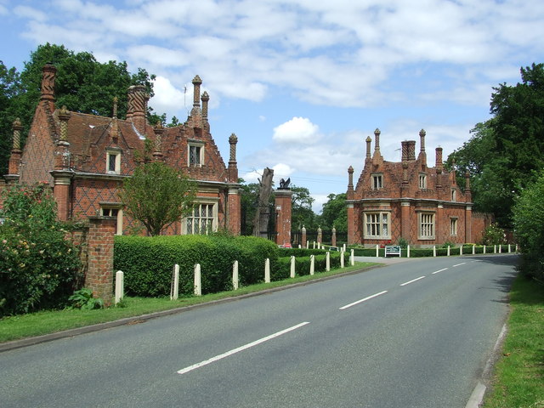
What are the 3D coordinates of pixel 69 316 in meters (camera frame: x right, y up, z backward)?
(-4.70, -2.61, -11.30)

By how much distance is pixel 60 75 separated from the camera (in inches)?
1639

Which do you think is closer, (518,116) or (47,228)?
(47,228)

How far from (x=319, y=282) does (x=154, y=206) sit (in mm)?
7395

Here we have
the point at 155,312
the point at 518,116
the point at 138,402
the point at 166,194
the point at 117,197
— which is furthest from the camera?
the point at 518,116

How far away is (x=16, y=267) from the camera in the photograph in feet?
37.7

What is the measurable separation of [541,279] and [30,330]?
1628 cm

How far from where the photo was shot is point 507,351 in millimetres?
8359

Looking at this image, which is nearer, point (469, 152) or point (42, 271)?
point (42, 271)

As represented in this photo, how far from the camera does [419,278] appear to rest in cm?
2130

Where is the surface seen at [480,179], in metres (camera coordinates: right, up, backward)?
(27.41, 3.18, -64.06)

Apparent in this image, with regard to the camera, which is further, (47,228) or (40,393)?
(47,228)

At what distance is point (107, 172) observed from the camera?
86.3 feet

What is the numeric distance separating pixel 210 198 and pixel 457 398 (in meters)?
24.3

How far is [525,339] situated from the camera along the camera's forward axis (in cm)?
909

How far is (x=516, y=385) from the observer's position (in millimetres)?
6414

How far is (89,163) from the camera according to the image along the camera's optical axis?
84.7 feet

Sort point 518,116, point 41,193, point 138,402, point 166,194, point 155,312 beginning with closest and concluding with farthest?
1. point 138,402
2. point 155,312
3. point 41,193
4. point 166,194
5. point 518,116

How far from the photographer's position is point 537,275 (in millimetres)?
17484

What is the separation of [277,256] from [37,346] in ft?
41.5

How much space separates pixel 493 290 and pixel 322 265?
940 centimetres

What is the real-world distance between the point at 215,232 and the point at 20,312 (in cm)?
1036

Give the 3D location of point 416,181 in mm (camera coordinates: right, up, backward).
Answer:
(13579, 2123, -45969)
